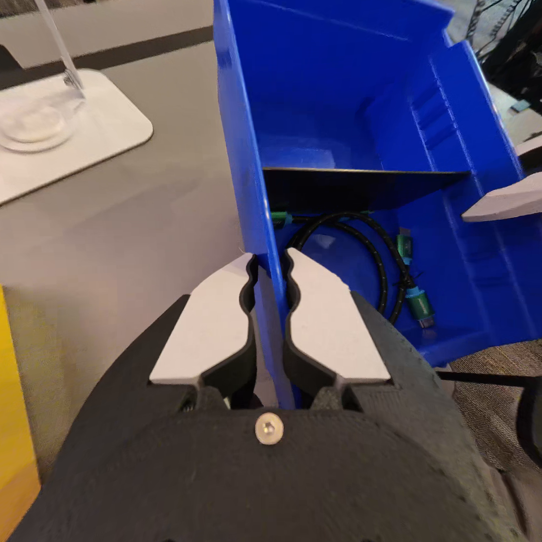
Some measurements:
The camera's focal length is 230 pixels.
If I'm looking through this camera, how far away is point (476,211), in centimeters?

17.3

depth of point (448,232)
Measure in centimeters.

21.0

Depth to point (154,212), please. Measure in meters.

0.255

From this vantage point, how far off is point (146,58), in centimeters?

35.9

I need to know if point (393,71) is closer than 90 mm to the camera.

No

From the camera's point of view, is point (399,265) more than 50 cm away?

No

